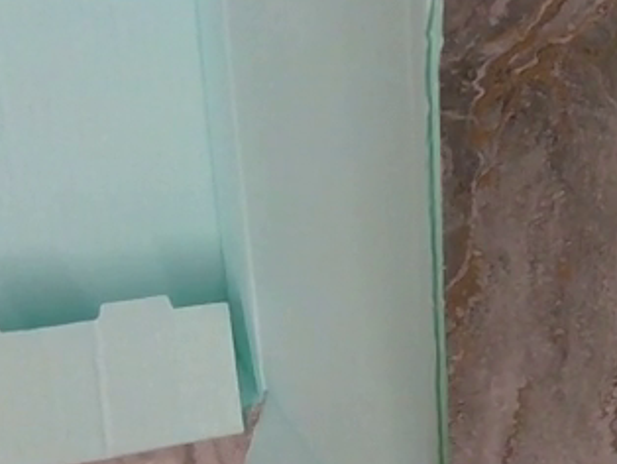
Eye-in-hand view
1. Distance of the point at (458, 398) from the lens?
28.6 cm
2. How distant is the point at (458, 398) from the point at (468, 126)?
10.2 cm
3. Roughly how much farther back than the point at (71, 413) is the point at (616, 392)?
7.5 cm
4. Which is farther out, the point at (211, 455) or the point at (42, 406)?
the point at (211, 455)
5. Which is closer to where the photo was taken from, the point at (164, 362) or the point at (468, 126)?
the point at (164, 362)
